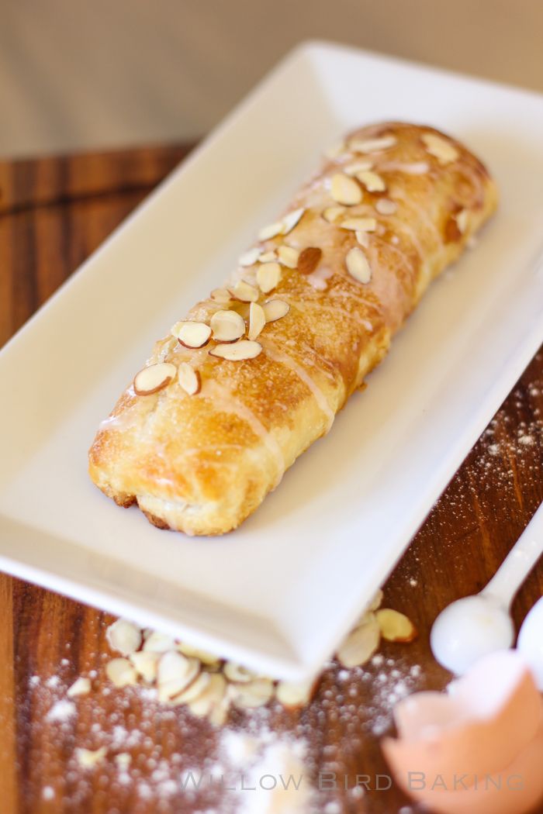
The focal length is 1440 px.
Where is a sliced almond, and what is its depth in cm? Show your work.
Position in the image: (236, 350)
Edge pixels: (209, 353), (261, 348)
Apparent span = √((261 − 209)² + (353 − 348)²) = 52 px
Real span ≈ 1.8 cm
Depth = focal length × real span ÷ apparent span = 1440 × 1.8 ÷ 52 = 49.8 cm
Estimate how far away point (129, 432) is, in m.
0.485
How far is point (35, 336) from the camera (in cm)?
53.5
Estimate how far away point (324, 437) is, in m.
0.521
